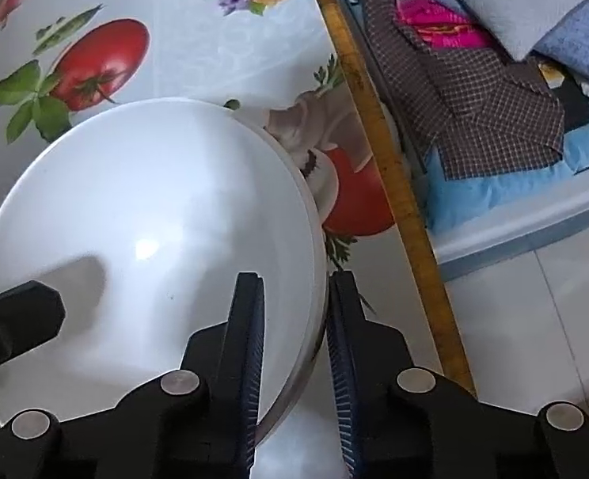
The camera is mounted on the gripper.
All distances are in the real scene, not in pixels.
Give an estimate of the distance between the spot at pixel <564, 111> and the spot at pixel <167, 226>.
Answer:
I'd say 474mm.
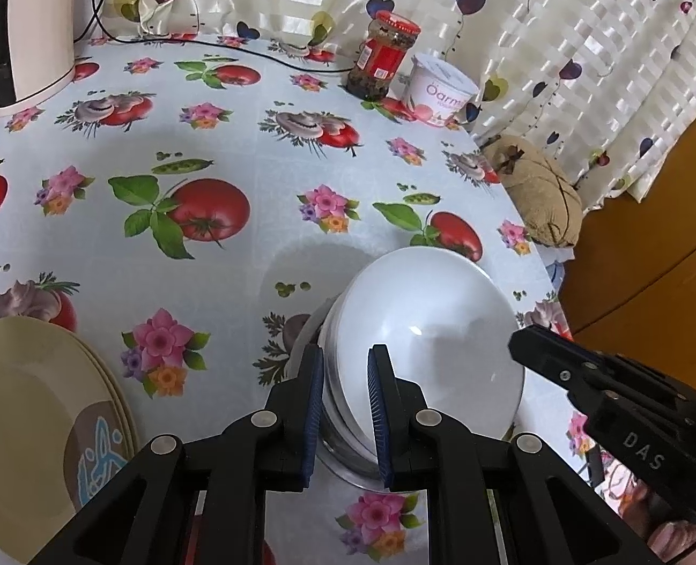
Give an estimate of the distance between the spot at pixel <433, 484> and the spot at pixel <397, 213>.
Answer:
I'd say 277mm.
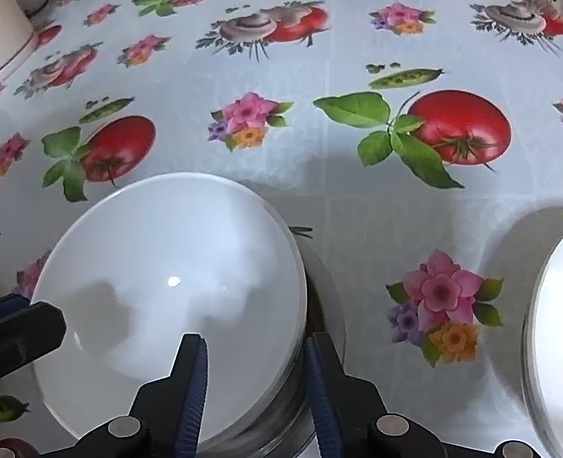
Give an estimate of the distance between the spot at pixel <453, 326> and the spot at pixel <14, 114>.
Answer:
I'd say 449mm.
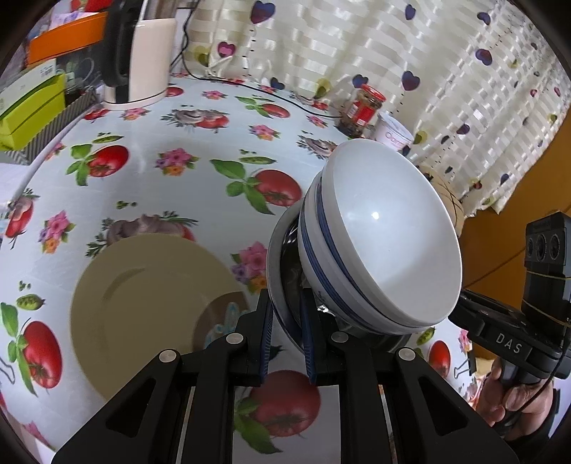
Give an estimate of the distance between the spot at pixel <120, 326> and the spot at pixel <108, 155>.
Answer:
I'd say 233mm.
